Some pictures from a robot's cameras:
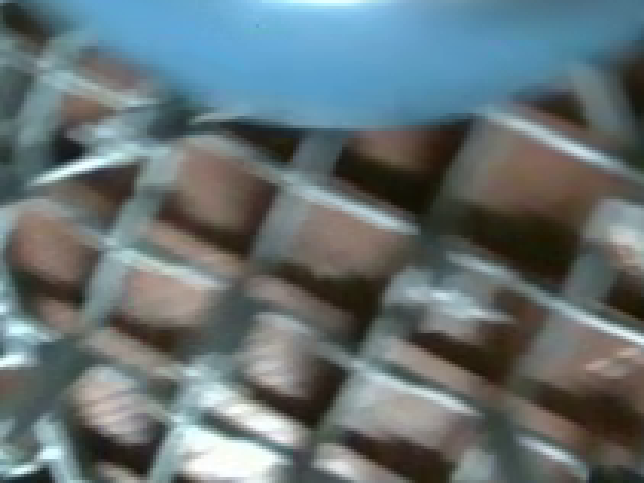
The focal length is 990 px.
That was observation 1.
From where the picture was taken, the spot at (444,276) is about 12 inches away.
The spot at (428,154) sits 11 inches from the camera.
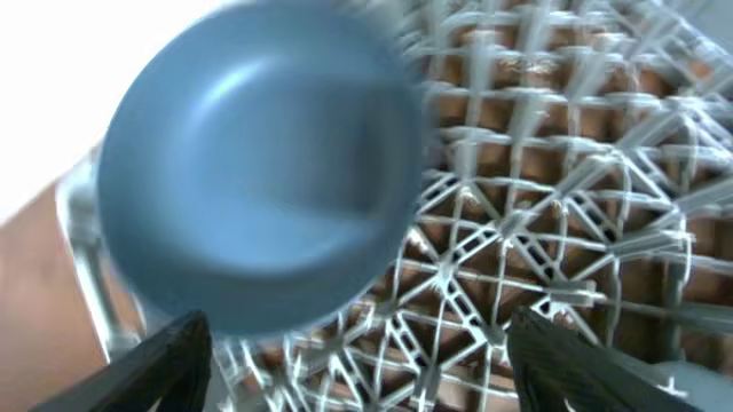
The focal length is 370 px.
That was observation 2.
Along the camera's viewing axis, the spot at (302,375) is 11 inches out.
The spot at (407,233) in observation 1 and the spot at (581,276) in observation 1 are 2 inches apart.
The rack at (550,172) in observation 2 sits 11 inches from the camera.
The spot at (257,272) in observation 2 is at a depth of 9 inches.
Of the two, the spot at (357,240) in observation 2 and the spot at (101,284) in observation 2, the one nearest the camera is the spot at (357,240) in observation 2.
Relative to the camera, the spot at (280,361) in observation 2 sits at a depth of 12 inches.
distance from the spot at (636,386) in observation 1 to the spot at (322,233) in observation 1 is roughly 4 inches
